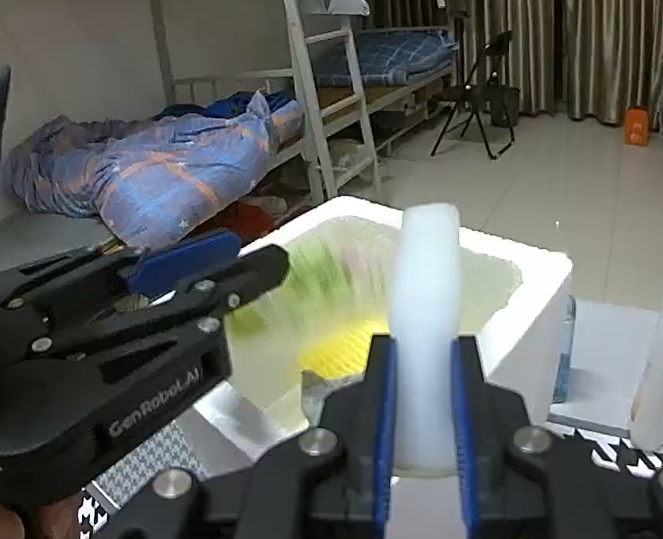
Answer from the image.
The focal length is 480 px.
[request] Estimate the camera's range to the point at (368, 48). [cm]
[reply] approximately 326.9 centimeters
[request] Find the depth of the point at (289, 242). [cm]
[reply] approximately 29.9 centimeters
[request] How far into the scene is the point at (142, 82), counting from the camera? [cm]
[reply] approximately 233.3 centimeters
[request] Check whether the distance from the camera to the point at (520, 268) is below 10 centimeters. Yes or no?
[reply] no
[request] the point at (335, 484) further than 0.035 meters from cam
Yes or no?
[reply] yes
